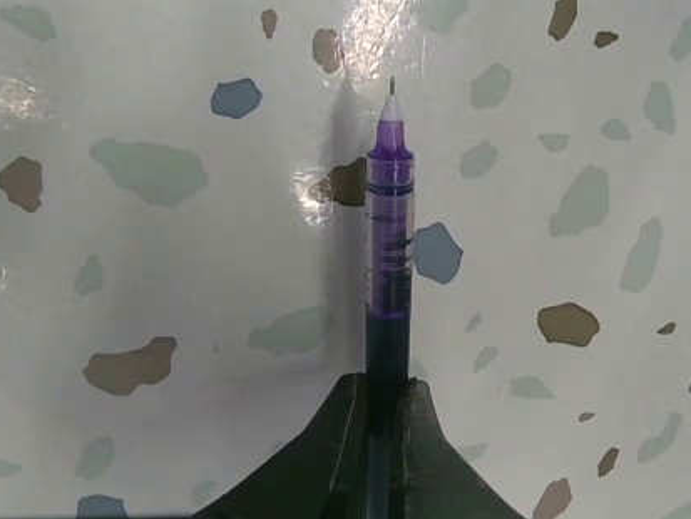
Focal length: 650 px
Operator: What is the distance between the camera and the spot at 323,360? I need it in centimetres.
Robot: 15.7
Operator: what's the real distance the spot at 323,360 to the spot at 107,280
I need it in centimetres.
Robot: 5.1
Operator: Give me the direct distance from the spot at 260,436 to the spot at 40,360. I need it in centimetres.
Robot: 5.1
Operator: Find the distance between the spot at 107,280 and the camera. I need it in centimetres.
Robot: 14.0
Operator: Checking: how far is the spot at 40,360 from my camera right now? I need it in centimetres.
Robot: 14.2
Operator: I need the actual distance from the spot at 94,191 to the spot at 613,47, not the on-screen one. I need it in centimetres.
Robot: 11.8
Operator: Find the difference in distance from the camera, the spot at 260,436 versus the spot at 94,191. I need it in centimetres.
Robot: 2.6
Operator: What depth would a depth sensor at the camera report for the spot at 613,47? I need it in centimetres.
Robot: 14.8
